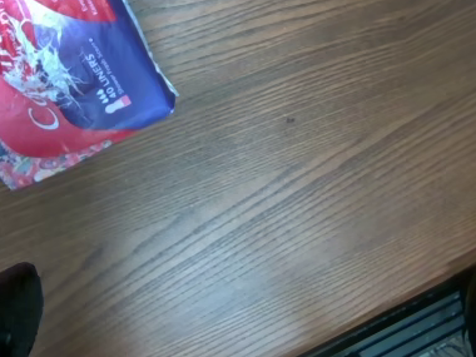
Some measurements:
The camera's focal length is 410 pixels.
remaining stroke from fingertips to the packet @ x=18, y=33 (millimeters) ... 163
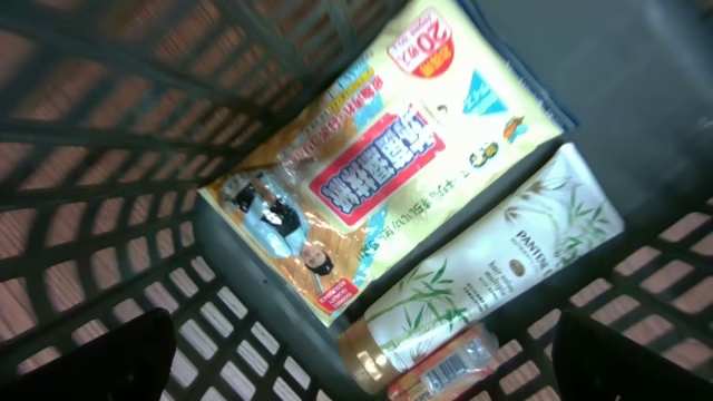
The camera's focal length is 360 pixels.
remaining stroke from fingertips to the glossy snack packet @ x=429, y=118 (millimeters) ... 160
